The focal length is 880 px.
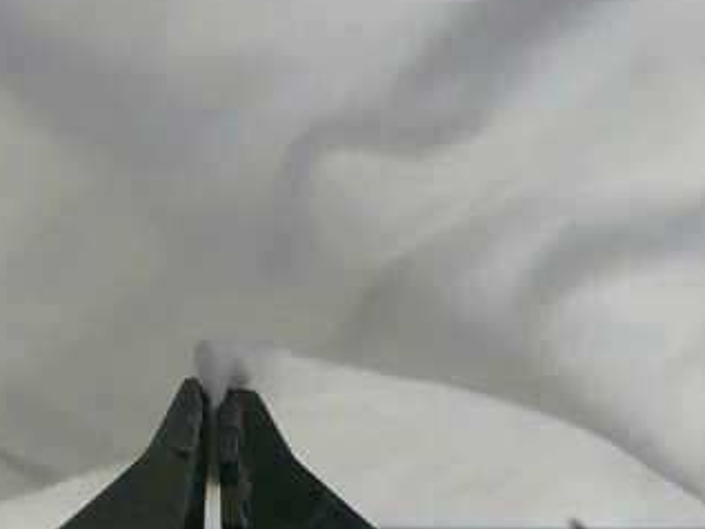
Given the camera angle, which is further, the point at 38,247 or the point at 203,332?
the point at 203,332

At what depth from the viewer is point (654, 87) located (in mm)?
254

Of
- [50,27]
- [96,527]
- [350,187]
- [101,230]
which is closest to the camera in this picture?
[96,527]

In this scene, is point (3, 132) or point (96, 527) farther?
point (3, 132)

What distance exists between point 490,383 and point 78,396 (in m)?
0.134

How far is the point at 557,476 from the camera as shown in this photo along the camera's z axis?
301 mm

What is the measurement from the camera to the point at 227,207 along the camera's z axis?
0.242 m

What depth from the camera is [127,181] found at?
22.9 cm

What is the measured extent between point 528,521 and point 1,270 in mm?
188

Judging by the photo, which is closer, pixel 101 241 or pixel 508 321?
pixel 101 241

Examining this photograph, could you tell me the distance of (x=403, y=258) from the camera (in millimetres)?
268

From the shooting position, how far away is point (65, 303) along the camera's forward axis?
0.772 feet

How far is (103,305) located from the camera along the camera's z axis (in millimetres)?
240

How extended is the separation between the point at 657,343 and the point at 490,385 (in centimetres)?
6.2

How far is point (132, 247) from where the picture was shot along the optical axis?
0.236m

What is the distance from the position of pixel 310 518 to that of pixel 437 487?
7.70 inches

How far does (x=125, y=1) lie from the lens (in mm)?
211

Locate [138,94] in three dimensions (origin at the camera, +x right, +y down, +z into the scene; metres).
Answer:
(-0.055, -0.044, 0.221)

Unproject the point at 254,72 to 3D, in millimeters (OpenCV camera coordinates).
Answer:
(-26, -50, 230)

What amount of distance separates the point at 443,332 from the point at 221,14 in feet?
0.400

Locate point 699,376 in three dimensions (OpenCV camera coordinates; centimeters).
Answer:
(11.8, 3.9, 31.6)

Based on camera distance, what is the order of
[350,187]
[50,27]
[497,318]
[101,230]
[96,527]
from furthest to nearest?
[497,318]
[350,187]
[101,230]
[50,27]
[96,527]

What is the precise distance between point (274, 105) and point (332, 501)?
159mm
